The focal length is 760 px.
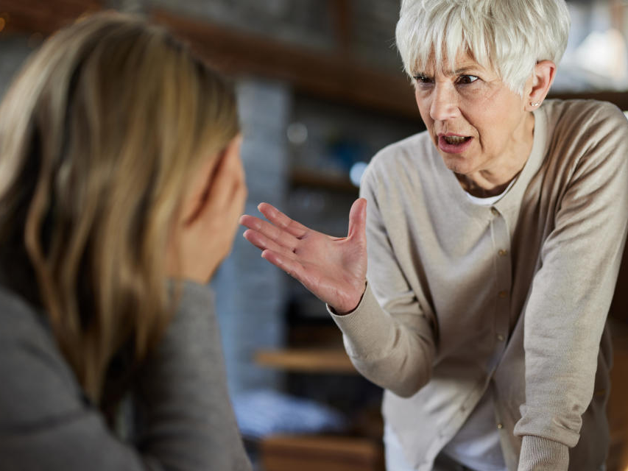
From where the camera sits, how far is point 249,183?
5.20m

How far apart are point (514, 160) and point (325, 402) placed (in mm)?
4219

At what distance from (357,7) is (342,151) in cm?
119

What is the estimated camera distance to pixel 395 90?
6313mm

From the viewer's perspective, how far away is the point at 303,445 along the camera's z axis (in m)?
3.29

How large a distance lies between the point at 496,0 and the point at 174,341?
65 centimetres

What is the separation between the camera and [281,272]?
5445 millimetres

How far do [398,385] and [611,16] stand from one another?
9574 millimetres

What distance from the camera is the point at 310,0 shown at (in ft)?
19.1

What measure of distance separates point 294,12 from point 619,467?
3972 mm

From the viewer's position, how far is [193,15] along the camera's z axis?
4.66m

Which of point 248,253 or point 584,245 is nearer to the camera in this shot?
point 584,245

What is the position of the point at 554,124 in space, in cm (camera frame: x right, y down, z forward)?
(37, -17, 118)

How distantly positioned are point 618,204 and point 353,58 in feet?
17.0

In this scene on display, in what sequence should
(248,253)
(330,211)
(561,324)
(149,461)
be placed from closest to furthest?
(149,461) < (561,324) < (248,253) < (330,211)

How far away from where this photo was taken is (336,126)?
6277 millimetres

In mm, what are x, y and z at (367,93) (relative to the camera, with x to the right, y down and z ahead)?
(431, -1138, 6071)

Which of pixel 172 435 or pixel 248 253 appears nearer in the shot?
pixel 172 435

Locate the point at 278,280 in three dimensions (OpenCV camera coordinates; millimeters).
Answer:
(-250, 314, 5340)

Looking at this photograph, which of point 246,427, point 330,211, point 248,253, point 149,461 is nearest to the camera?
point 149,461

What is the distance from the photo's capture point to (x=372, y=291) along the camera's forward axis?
1.19 meters

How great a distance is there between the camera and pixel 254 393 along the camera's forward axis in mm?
4793

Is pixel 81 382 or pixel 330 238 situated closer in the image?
pixel 81 382
